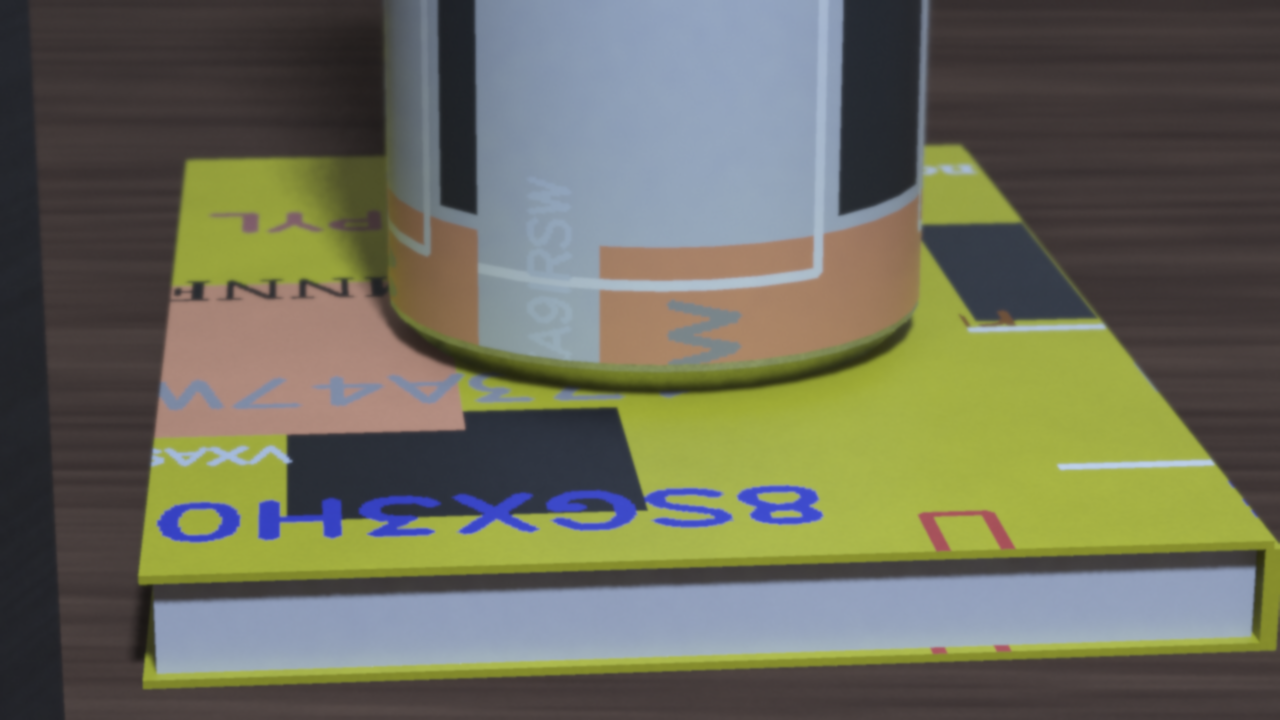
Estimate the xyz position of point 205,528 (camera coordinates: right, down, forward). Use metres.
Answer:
(-0.051, 0.020, 0.392)

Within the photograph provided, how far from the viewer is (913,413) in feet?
1.42

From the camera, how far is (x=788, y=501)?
0.40 m

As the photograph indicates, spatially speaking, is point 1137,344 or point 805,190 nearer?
point 805,190

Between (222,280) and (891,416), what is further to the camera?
(222,280)

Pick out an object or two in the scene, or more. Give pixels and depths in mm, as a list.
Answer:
- book (659, 504): 400 mm

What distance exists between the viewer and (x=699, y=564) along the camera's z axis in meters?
0.38

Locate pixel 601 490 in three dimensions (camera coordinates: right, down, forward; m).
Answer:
(-0.005, 0.016, 0.405)

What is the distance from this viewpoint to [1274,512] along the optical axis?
17.28 inches

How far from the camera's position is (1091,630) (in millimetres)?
393

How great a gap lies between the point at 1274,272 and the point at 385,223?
5.71 inches

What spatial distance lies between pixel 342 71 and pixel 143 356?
0.639ft

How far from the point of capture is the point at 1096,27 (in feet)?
2.40

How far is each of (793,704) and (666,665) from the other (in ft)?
0.06

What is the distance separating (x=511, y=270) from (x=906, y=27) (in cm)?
6.1

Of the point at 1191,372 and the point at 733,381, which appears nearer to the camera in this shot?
the point at 733,381

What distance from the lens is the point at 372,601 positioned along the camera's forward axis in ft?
1.26

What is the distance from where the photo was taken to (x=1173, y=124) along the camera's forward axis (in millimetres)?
646
